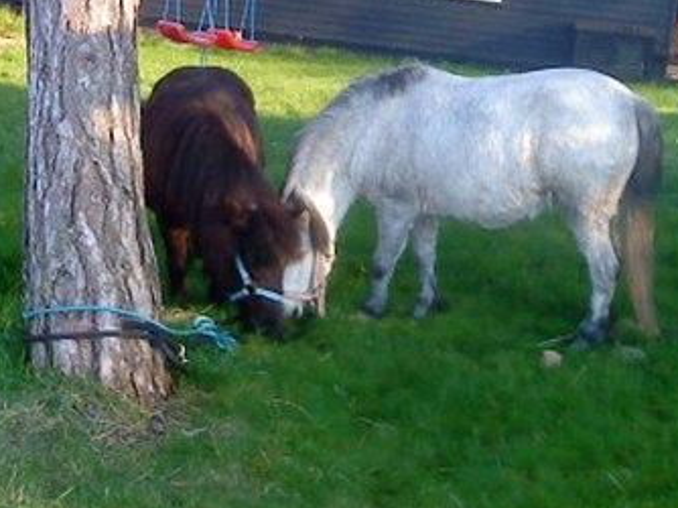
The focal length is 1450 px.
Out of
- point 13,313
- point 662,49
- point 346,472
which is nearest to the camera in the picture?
point 346,472

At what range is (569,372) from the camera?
21.0 feet

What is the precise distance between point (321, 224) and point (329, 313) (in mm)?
536

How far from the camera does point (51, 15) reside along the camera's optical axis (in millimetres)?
6157

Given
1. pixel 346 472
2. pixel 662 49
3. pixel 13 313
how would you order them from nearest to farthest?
1. pixel 346 472
2. pixel 13 313
3. pixel 662 49

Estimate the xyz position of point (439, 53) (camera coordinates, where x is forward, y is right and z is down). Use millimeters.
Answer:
(19391, 1352, -2692)

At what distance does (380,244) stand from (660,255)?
6.28 ft

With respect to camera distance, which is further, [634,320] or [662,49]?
[662,49]

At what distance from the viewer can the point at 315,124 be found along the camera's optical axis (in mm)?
7207

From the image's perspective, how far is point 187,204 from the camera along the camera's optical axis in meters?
6.99

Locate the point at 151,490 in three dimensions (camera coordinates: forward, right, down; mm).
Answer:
(5060, -643, 811)

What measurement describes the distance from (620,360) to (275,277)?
1622mm

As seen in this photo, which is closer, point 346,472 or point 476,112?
point 346,472

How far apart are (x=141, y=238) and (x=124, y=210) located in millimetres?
155

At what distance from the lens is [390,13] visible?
1943 cm

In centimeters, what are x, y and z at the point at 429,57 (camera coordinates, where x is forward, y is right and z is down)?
(1935, 121, -263)

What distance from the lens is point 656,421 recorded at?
584 centimetres

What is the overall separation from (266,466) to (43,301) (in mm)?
1251

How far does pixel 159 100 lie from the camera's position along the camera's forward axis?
306 inches

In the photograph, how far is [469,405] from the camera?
19.7ft

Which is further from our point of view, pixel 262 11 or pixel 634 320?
pixel 262 11

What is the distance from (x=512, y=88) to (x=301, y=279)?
4.65 feet

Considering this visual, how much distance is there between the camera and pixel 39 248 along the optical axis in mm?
5997
